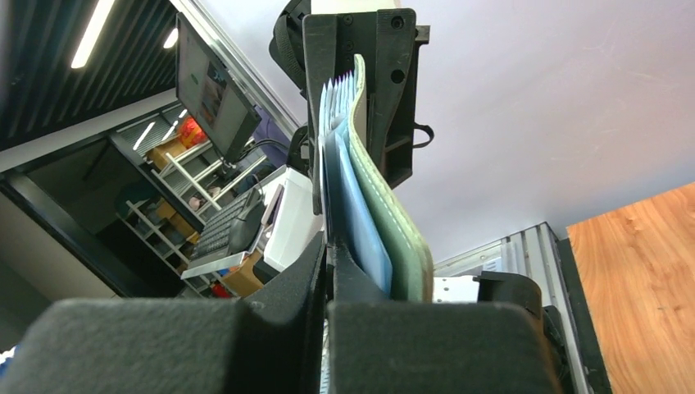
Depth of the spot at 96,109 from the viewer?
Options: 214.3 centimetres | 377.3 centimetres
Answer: 377.3 centimetres
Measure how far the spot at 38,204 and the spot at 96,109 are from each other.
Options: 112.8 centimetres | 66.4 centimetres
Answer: 112.8 centimetres
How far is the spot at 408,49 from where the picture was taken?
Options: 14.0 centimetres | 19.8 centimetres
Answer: 19.8 centimetres
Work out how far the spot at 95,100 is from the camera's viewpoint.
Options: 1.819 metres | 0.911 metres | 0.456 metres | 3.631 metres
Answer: 3.631 metres
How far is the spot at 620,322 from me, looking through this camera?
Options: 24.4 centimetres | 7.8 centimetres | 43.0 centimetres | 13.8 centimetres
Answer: 43.0 centimetres
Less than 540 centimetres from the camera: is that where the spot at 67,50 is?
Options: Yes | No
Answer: Yes
